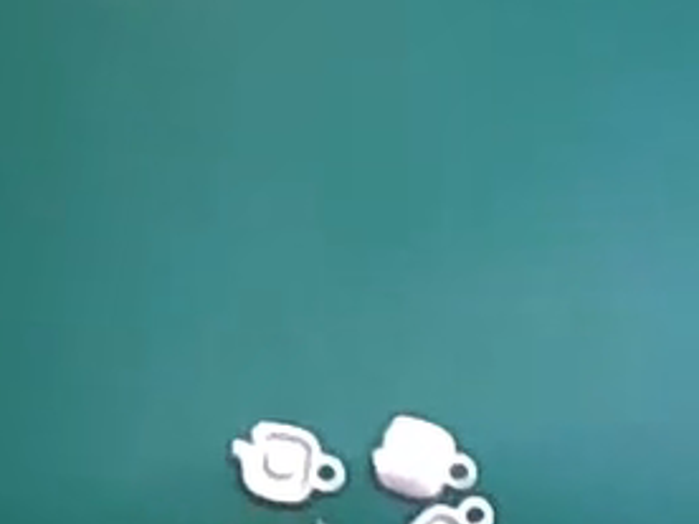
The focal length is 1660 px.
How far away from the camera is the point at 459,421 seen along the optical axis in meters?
0.220

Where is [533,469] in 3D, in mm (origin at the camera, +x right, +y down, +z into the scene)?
(24, 28, 220)

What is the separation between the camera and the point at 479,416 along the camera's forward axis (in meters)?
0.221

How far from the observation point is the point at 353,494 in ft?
0.714

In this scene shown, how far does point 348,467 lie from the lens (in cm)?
21.8

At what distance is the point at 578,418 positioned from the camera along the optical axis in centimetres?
22.2

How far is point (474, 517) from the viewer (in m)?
0.218

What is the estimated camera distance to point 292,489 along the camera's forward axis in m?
0.217

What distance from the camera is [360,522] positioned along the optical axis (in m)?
0.217

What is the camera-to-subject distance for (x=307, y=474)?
8.57 inches
